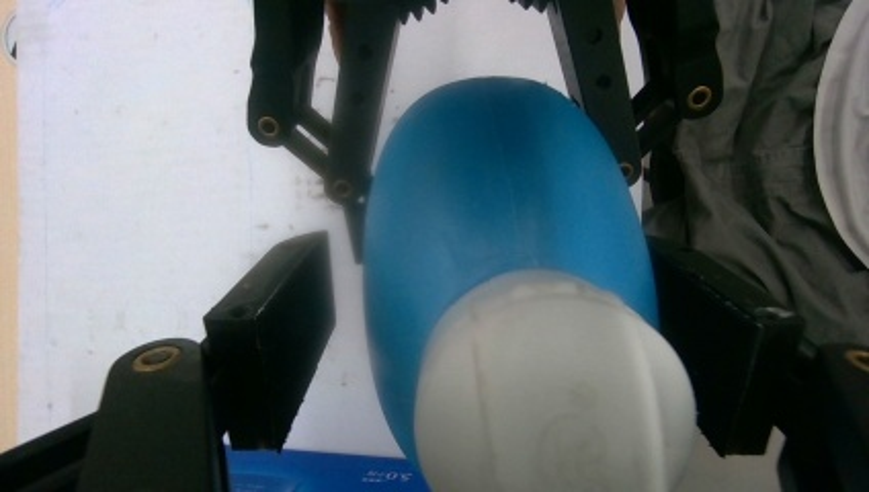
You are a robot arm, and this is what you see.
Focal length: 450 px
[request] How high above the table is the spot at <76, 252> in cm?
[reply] about 0.0 cm
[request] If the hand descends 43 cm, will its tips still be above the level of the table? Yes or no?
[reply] no
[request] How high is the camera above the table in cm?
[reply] about 33.7 cm
